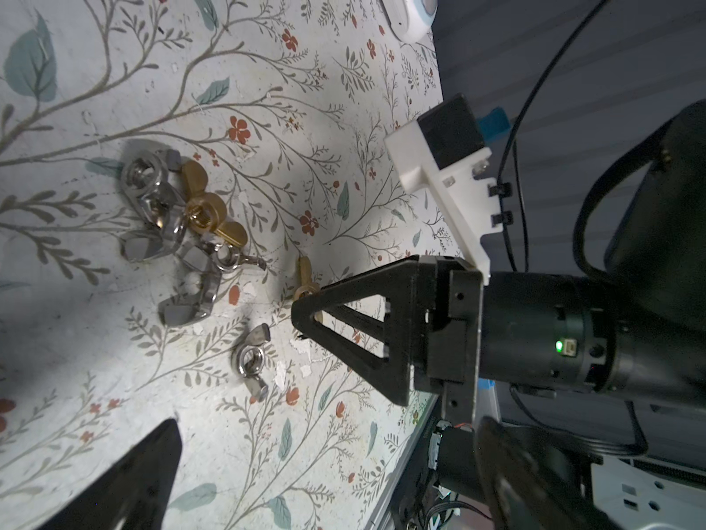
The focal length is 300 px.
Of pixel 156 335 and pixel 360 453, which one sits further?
pixel 360 453

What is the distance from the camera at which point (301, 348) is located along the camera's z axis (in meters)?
0.211

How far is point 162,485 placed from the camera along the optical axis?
80 mm

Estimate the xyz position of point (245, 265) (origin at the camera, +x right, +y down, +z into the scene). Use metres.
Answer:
(-0.066, 0.000, 0.176)

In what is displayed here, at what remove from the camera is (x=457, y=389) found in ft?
0.457

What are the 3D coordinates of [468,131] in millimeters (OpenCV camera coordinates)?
(56, -61, 151)

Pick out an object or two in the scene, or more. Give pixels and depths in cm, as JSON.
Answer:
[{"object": "single silver wing nut", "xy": [255, 362], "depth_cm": 17.4}]

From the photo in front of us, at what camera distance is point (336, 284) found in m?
0.177

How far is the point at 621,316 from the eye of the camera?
147 millimetres

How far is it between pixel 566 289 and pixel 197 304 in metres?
0.185

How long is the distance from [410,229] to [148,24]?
291 mm

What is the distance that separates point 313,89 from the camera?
23.6cm

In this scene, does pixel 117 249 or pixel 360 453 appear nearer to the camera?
pixel 117 249

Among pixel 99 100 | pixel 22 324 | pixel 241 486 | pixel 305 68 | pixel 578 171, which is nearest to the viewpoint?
pixel 22 324

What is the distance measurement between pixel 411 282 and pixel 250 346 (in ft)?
0.319

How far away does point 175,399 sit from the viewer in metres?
0.140

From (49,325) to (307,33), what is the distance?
0.807 ft

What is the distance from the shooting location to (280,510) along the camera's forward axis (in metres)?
0.189
